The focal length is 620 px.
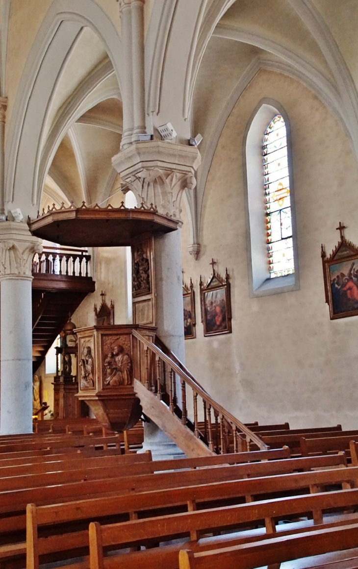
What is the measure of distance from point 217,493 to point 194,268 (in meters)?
12.5

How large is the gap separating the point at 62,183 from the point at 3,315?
326 inches

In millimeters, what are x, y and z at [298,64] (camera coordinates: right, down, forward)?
(2276, -4188, 11914)

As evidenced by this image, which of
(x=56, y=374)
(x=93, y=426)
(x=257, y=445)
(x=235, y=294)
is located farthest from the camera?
(x=56, y=374)

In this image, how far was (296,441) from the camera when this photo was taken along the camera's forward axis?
7.30 m

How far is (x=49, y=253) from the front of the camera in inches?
703

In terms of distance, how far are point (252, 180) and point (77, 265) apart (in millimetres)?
7438

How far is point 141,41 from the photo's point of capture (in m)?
8.03

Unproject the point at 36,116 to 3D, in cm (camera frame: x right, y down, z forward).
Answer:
(-274, -322, 1198)

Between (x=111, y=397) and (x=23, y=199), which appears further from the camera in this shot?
(x=23, y=199)

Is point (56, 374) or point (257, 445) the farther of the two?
point (56, 374)

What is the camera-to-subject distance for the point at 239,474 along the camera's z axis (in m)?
3.98

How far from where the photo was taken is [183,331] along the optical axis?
779 centimetres

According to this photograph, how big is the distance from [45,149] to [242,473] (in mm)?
10404

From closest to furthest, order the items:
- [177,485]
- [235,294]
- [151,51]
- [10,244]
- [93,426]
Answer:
1. [177,485]
2. [151,51]
3. [93,426]
4. [10,244]
5. [235,294]

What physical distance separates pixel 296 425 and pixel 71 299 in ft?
29.5

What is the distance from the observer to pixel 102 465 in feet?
15.1

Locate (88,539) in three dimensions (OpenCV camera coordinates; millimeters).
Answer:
(-391, 1096, 2686)

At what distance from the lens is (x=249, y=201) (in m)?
14.1

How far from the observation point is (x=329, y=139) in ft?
40.1

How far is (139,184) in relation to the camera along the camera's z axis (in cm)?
791

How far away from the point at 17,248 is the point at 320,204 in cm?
595
